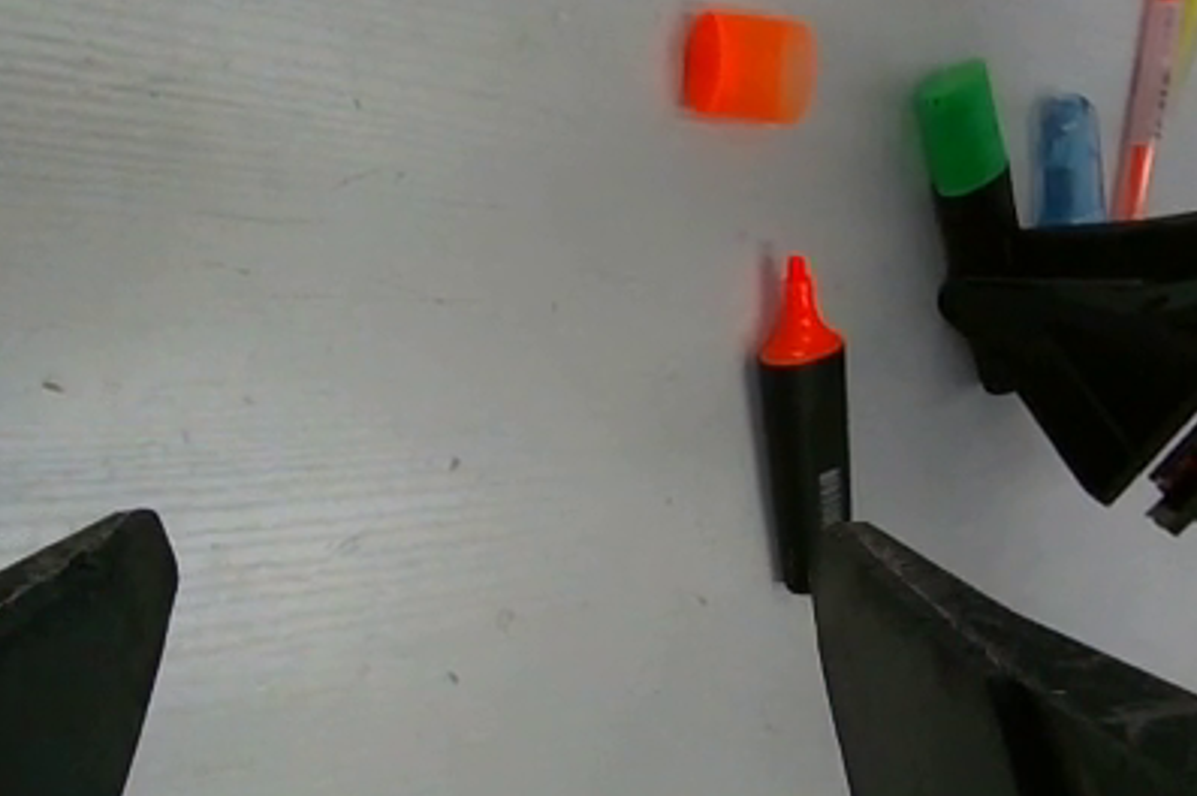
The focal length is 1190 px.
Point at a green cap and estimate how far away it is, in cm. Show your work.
Position in the image: (957, 116)
Edge pixels: (946, 69), (975, 192)
Size in the image = √((975 − 946)² + (192 − 69)²) = 126 px
Real size ≈ 3.7 cm
Distance from the camera = focal length × real size ÷ size in the image = 1190 × 3.7 ÷ 126 = 34.9 cm
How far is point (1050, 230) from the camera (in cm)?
36.0
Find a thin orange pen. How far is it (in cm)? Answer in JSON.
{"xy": [1150, 85], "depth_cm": 40.1}
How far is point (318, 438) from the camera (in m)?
0.267
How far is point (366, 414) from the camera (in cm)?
27.2
